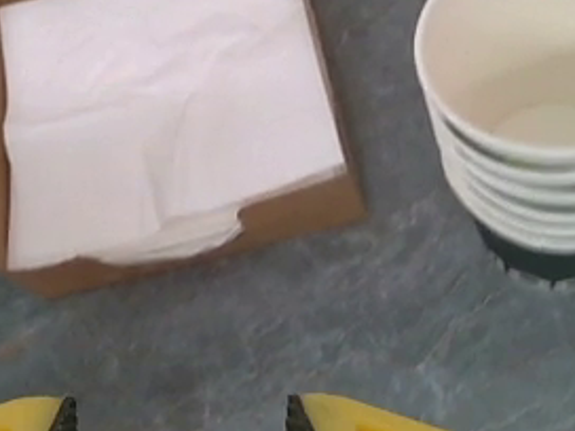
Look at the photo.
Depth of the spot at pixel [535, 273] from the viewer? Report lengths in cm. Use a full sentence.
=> By my estimate, the spot at pixel [535, 273] is 39.7 cm from the camera.
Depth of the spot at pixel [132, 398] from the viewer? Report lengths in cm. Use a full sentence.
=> By my estimate, the spot at pixel [132, 398] is 46.6 cm from the camera.
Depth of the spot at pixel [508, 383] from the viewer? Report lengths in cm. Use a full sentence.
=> By my estimate, the spot at pixel [508, 383] is 42.4 cm from the camera.
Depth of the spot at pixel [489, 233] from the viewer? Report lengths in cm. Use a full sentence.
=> By my estimate, the spot at pixel [489, 233] is 37.7 cm from the camera.
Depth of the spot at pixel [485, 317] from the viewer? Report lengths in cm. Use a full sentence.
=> By my estimate, the spot at pixel [485, 317] is 43.8 cm from the camera.
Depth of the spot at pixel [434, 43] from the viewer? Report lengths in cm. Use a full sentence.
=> By my estimate, the spot at pixel [434, 43] is 28.8 cm from the camera.
